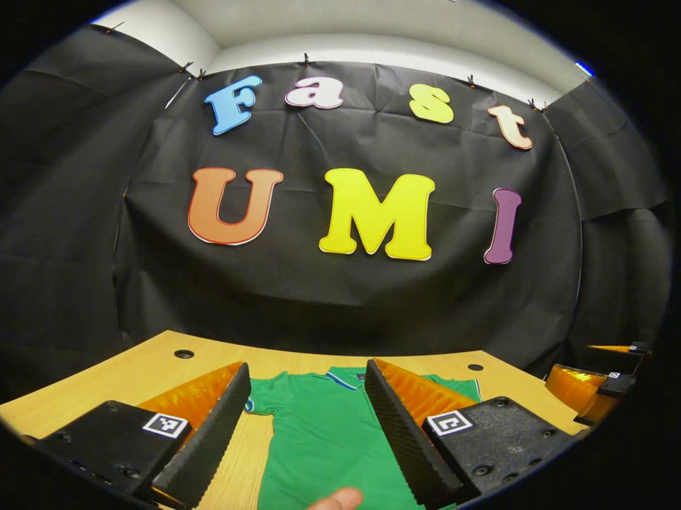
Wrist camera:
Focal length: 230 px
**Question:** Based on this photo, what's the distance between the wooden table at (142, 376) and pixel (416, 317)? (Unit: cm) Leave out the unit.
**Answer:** 77.2

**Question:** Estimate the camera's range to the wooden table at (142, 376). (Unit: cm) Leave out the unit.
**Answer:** 26.0

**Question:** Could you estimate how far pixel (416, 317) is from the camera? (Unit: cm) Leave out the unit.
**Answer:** 68.7

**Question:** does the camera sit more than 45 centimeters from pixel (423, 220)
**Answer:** Yes.

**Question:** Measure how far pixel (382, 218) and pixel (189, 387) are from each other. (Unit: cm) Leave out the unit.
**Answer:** 64.8

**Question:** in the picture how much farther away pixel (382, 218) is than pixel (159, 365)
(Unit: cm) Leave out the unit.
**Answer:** 33.0

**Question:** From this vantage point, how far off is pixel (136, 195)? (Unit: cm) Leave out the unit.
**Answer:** 51.4

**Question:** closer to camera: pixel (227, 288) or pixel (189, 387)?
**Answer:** pixel (189, 387)

